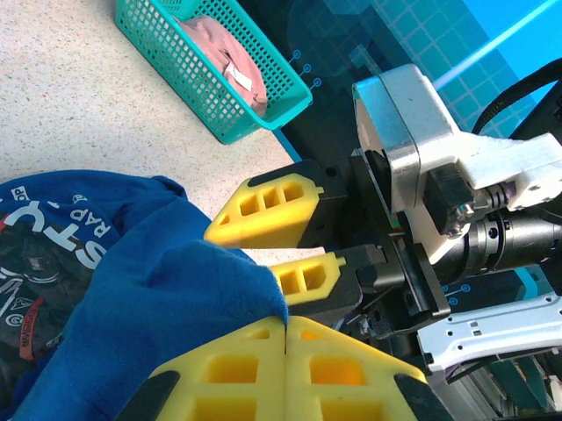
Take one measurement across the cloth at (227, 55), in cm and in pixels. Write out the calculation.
True size ≈ 20.1 cm
Edge pixels: (194, 17), (266, 99)
Apparent size = sqrt((266 - 194)^2 + (99 - 17)^2) = 109 px
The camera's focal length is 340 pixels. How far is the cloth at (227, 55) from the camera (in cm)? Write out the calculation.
Depth = focal length * true size / apparent size = 340 * 20.1 / 109 = 62.7 cm
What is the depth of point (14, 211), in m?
0.305
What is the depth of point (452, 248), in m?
0.171
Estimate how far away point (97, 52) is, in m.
0.510
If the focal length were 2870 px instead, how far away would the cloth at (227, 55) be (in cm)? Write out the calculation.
Depth = focal length * true size / apparent size = 2870 * 20.1 / 109 = 529.2 cm
